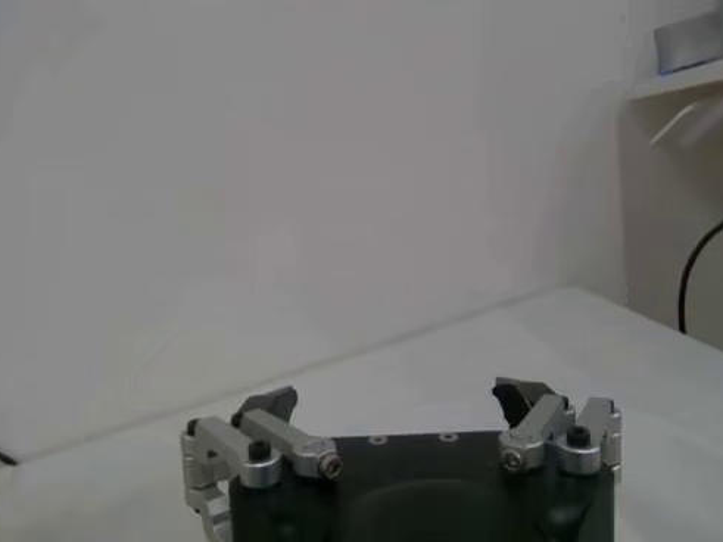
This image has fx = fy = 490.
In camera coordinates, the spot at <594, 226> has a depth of 561 millimetres.
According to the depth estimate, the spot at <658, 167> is 539 millimetres from the camera.
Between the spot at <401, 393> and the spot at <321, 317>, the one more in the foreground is the spot at <401, 393>.
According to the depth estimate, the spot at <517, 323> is 530 millimetres from the camera.
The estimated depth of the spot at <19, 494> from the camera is 511 millimetres.
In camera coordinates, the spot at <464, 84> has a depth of 512 millimetres.
